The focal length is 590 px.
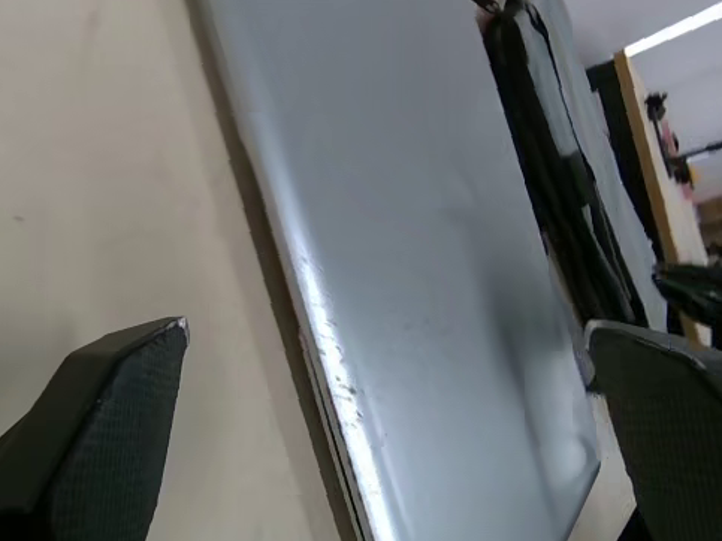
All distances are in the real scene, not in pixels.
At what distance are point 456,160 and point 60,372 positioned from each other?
0.22m

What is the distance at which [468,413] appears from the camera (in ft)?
0.70

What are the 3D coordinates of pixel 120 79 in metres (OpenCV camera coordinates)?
(-0.058, -0.046, 0.138)

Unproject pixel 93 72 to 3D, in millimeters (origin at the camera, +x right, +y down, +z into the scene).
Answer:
(-62, -46, 132)

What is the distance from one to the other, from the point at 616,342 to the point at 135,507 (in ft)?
0.25

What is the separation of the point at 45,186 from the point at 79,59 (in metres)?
0.04

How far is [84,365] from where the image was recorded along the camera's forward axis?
7.2 centimetres

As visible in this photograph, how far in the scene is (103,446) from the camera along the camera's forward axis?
0.215 ft

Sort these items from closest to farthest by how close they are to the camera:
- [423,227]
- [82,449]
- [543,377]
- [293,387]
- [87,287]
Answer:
[82,449] → [87,287] → [293,387] → [423,227] → [543,377]

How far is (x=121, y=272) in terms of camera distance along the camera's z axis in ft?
0.40

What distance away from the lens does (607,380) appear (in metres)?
0.10

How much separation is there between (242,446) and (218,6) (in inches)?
4.83

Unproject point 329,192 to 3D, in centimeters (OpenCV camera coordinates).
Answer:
(-1.0, -2.4, 17.8)

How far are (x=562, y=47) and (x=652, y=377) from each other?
0.49m

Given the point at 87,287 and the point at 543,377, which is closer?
the point at 87,287

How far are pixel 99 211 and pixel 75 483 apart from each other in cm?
7.6

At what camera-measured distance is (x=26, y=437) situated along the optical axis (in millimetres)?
60

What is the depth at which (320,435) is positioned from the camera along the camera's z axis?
15.7 cm

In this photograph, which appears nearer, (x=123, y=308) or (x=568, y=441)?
(x=123, y=308)

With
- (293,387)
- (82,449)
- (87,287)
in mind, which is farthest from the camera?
(293,387)

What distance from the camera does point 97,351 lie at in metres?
0.08

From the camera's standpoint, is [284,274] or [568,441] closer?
[284,274]

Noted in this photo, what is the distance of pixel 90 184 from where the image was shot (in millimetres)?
122
